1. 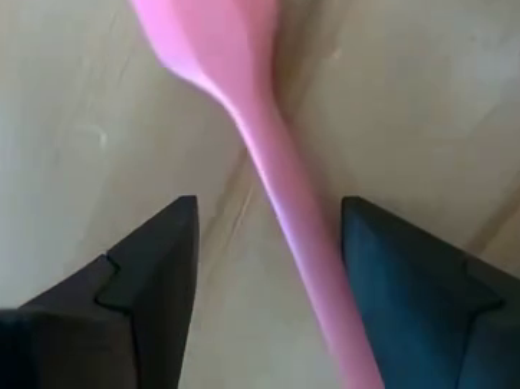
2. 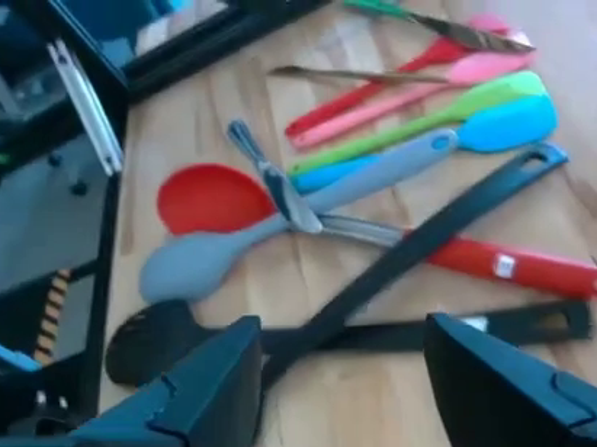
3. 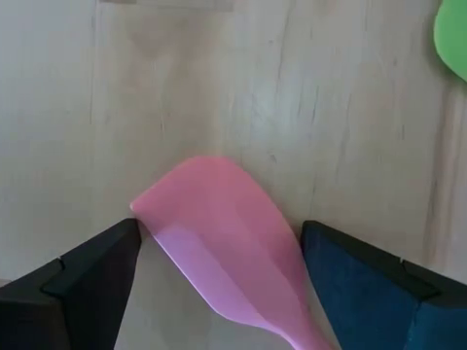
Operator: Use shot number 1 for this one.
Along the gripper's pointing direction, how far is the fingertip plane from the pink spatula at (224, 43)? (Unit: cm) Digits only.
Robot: 0.6
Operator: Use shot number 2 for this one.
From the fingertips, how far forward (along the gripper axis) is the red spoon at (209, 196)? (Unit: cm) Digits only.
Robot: 27.6
